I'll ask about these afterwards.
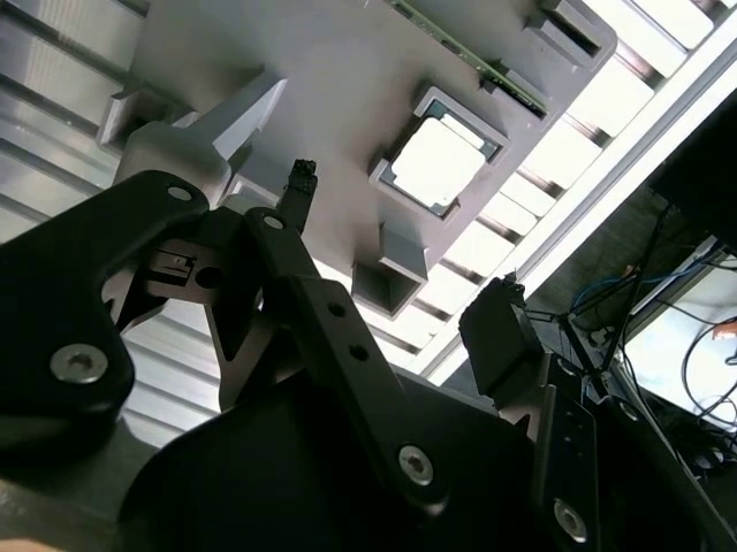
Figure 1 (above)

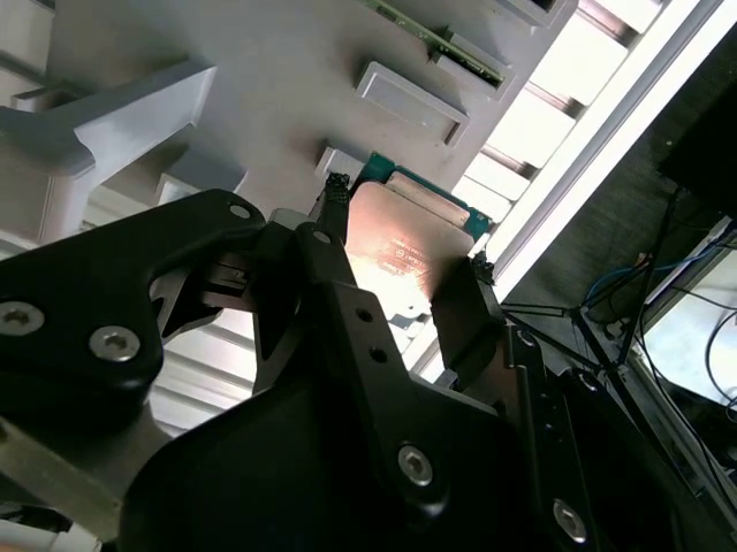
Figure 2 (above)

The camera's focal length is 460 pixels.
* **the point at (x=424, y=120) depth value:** 23.2 centimetres
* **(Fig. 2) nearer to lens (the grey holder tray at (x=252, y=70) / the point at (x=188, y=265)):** the point at (x=188, y=265)
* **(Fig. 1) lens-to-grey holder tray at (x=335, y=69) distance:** 24.9 centimetres
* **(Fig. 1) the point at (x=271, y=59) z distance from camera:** 24.7 centimetres
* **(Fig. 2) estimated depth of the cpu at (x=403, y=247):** 14.6 centimetres
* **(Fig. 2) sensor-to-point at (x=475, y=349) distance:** 12.6 centimetres
